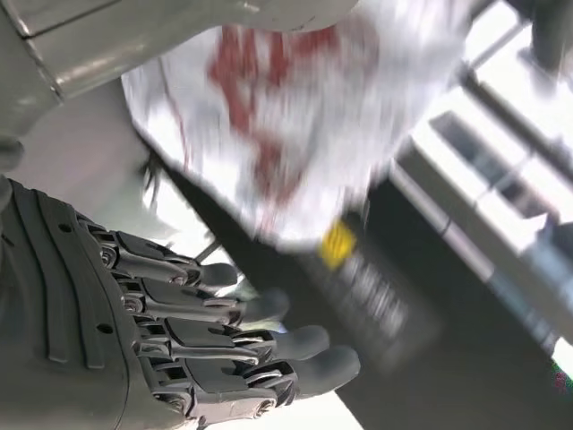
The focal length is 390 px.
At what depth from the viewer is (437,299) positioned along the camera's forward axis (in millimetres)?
293

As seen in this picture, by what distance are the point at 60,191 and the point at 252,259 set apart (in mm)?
205

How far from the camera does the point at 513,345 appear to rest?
0.909 feet

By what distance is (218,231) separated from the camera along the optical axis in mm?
346

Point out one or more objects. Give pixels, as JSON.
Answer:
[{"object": "blurred parcel", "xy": [296, 107]}]

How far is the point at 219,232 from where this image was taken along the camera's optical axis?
0.346m

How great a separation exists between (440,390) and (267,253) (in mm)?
168

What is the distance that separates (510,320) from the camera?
0.279 metres

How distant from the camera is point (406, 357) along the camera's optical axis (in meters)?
0.294

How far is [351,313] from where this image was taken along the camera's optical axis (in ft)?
1.011

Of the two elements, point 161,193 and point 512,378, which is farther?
point 161,193

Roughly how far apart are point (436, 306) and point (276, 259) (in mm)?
130

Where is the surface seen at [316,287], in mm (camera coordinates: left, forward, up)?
(-24, 317, -59)

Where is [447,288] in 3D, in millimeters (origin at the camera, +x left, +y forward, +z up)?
(-120, 292, -55)

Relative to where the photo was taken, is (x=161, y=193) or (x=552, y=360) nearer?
(x=552, y=360)

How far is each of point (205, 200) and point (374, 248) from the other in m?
0.155

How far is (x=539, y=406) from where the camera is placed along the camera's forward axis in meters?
0.270
